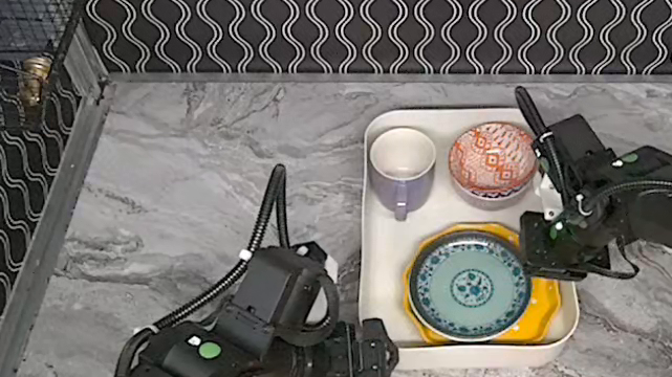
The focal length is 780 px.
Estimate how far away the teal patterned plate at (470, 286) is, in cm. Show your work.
Edge pixels: (470, 231), (470, 341)
Real size ≈ 14.4 cm
Size in pixels = 341 - 231 = 110 px
Distance from the camera = focal length × real size / size in pixels = 780 × 14.4 / 110 = 102.1 cm
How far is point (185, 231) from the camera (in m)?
1.042
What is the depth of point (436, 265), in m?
0.991
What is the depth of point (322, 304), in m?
0.984
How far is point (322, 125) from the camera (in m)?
1.167
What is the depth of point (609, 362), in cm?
93.9
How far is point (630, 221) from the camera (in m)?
0.696
